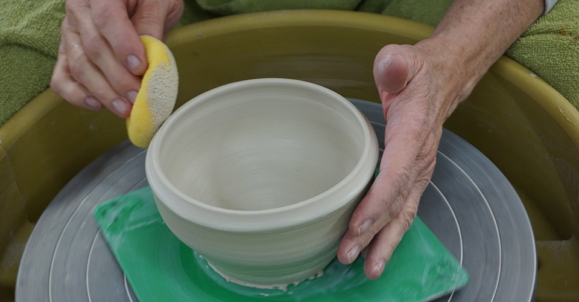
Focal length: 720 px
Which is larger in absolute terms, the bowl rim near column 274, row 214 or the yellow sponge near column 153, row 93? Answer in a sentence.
The larger object between the bowl rim near column 274, row 214 and the yellow sponge near column 153, row 93 turns out to be the bowl rim.
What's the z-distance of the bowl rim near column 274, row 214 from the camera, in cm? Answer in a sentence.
The bowl rim near column 274, row 214 appears at a camera distance of 42.2 centimetres.
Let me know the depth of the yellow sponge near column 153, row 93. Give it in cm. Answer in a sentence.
The distance between the lens and the yellow sponge near column 153, row 93 is 48.5 centimetres.
